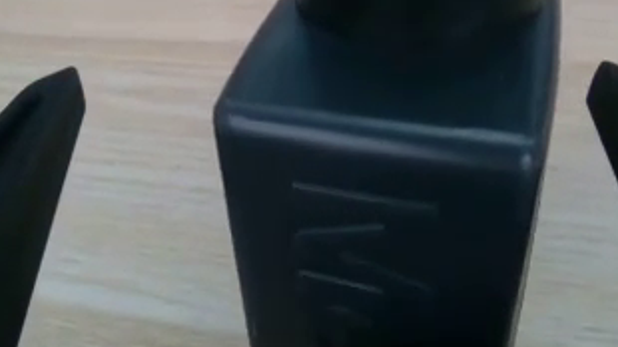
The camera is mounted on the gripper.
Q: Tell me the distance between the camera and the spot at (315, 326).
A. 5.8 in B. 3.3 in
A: B
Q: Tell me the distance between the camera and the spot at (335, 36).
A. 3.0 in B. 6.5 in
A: A
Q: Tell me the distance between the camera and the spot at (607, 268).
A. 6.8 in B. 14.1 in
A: A
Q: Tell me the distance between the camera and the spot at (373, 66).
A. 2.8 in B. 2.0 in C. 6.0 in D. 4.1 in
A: A
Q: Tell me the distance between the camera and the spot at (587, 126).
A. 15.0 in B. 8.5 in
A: B
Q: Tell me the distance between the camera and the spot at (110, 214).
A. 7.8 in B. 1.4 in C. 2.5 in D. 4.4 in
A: A
